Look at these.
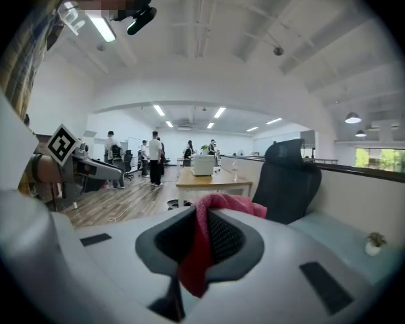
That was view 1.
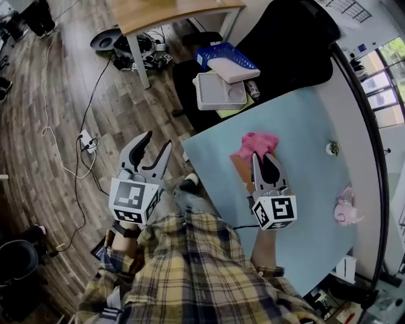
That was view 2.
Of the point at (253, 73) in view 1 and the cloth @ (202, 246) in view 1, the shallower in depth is the cloth @ (202, 246) in view 1.
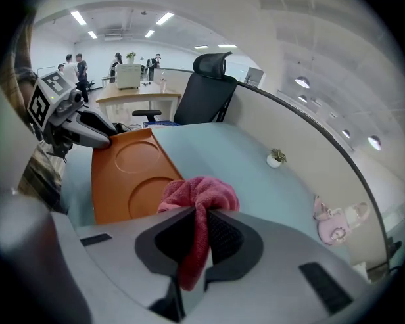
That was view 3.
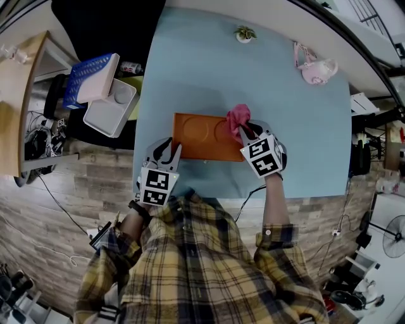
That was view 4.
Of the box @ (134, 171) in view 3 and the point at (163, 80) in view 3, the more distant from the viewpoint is the point at (163, 80) in view 3.
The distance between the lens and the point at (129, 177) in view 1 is 3.28 m.
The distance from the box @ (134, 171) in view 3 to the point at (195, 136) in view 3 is 0.28 m.
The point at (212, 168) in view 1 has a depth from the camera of 1.26 m.
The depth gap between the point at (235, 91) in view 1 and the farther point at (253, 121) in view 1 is 2.69 m.
